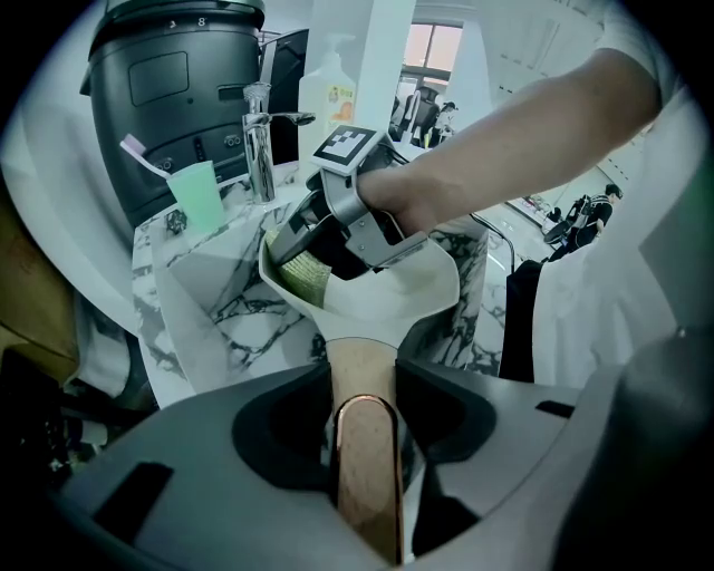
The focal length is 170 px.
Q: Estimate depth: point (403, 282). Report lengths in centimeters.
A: Point (403, 282) sits about 33.0 cm away.
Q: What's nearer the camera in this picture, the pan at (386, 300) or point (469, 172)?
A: Pretty sure it's point (469, 172).
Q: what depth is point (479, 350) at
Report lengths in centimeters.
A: Roughly 10.7 cm from the viewpoint.
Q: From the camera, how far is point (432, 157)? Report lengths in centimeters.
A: The camera is 12.7 cm from point (432, 157).
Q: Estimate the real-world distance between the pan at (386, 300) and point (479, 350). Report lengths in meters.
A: Roughly 0.207 m.
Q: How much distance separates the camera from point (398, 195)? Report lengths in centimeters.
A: The depth is 14.2 cm.
